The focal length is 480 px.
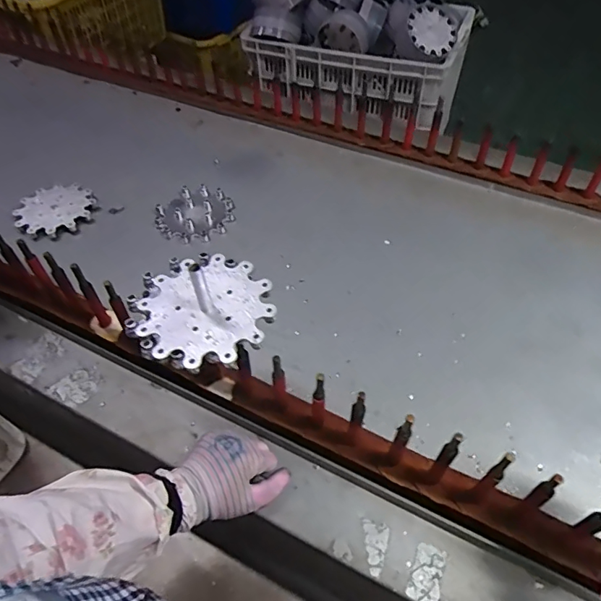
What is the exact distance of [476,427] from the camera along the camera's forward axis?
25.23 inches

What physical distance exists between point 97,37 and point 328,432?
255.0 cm

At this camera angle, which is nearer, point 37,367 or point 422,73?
point 37,367

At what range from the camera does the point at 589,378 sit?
68.0 centimetres

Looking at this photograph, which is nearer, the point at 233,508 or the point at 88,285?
the point at 233,508

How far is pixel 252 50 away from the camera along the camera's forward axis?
1700 millimetres

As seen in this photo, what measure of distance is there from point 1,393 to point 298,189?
666mm

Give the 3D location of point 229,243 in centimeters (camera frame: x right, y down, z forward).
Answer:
(-13.6, -11.0, 92.9)

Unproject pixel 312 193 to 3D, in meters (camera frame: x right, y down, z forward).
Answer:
(0.026, -0.224, 1.012)

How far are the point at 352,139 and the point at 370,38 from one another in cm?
63.3

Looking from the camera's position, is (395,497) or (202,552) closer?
(395,497)

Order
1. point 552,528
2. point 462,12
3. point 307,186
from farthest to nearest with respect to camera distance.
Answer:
point 462,12
point 307,186
point 552,528

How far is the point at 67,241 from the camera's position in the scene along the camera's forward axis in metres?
0.962

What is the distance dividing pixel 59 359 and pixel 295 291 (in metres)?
0.391

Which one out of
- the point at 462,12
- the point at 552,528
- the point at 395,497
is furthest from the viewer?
the point at 462,12

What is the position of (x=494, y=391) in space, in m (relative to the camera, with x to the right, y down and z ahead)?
(0.270, 0.127, 0.674)

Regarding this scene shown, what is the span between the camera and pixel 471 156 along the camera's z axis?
3.332 ft

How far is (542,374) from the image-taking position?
69.1 cm

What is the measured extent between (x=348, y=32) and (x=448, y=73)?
340 millimetres

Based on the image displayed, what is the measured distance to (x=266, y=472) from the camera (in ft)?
1.921

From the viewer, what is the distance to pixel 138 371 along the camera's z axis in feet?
2.397

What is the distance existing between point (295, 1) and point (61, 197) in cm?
110.1

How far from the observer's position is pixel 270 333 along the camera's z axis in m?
0.748
